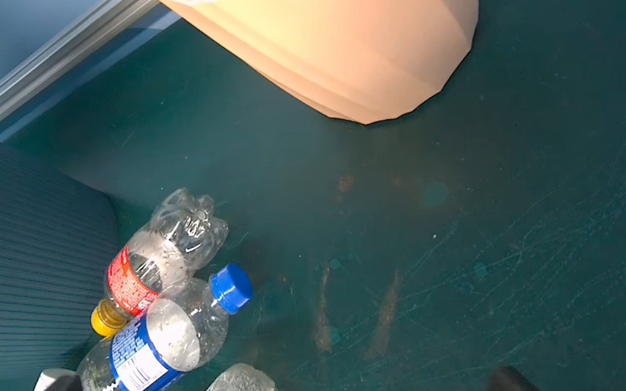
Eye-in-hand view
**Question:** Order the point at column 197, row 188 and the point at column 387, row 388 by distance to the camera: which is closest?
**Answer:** point at column 387, row 388

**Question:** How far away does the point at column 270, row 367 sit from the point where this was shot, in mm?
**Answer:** 322

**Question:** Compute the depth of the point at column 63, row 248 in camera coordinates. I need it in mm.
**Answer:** 374

